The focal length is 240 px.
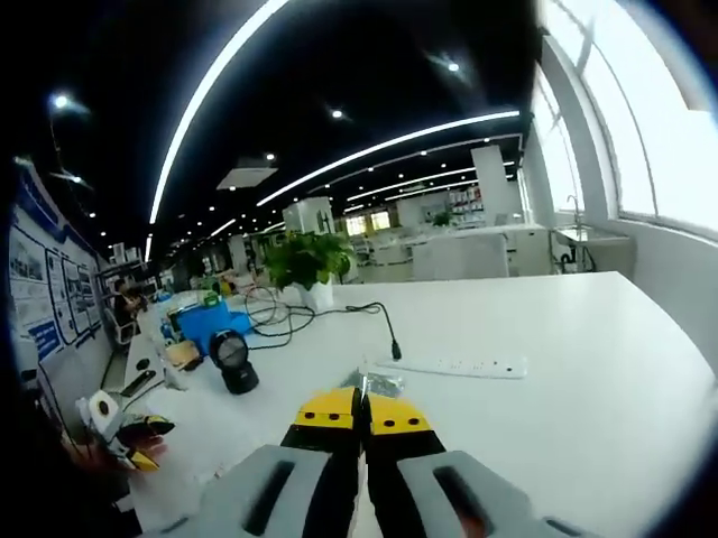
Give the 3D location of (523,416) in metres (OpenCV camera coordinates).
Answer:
(0.205, 0.190, 0.235)

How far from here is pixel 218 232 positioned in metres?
5.427

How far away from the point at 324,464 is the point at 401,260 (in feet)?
14.676

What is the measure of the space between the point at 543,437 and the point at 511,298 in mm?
506

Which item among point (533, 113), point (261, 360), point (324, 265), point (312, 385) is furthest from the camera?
point (533, 113)

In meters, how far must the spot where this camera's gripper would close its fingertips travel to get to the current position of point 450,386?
0.282

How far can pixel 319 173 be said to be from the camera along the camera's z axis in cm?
446.3

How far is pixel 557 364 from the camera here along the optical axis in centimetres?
30.1

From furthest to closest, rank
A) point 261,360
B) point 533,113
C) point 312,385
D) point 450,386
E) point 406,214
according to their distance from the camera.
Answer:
point 406,214, point 533,113, point 261,360, point 312,385, point 450,386

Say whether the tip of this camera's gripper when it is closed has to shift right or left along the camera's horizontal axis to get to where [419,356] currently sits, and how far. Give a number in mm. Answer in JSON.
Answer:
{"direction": "right", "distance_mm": 83}

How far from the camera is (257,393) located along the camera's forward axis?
0.410 m

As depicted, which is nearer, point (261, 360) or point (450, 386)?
point (450, 386)

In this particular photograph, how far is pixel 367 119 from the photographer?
10.051 ft

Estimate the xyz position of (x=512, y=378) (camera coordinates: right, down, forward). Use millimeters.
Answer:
(230, 167, 319)

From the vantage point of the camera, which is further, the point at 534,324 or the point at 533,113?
the point at 533,113

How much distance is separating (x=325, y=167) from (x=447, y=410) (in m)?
4.809

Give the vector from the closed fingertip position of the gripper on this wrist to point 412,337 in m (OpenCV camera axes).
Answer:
(0.083, 0.090, 0.423)

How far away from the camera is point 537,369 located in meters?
0.313

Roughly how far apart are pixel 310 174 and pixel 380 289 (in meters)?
4.286

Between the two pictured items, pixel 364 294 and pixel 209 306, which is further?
pixel 364 294

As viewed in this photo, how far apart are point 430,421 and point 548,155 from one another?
403.2 centimetres

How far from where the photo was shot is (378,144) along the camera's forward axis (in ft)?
12.394

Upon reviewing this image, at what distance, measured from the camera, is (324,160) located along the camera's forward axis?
424.9 cm

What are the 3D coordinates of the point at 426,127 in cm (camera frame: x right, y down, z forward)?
(90.4, -251.0, 334.1)

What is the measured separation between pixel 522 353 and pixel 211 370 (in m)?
0.760

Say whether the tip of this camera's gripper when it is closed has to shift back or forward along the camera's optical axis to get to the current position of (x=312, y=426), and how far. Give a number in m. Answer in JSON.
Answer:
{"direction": "back", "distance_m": 0.058}

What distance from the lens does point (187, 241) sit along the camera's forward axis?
5.156 metres
